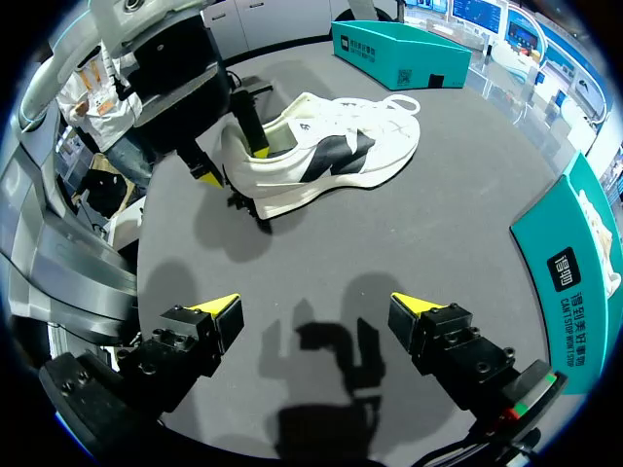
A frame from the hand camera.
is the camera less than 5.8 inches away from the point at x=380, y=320 no
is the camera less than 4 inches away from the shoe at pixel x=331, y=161 no
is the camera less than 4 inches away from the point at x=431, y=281 no
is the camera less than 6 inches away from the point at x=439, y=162 no
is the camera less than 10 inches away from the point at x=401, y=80 no
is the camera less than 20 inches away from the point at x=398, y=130 yes
